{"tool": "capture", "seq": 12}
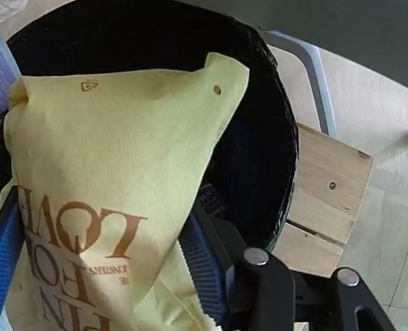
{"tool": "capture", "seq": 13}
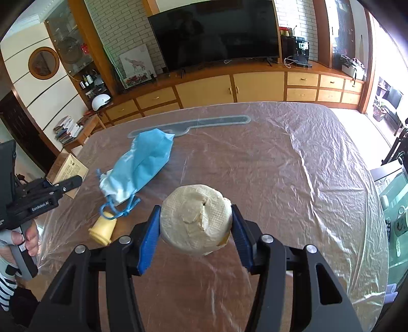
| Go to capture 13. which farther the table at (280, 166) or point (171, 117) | point (171, 117) |
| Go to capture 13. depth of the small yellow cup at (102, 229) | 17.3 centimetres |
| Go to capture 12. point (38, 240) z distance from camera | 8.5 centimetres |
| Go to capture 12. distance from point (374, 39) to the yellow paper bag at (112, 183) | 8.1 centimetres |
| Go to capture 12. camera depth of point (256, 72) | 18.7 centimetres |
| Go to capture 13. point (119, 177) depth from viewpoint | 19.5 centimetres |
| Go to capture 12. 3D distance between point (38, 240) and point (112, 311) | 3.0 centimetres |
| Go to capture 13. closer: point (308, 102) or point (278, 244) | point (278, 244) |
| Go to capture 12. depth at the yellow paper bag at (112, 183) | 8.2 centimetres |
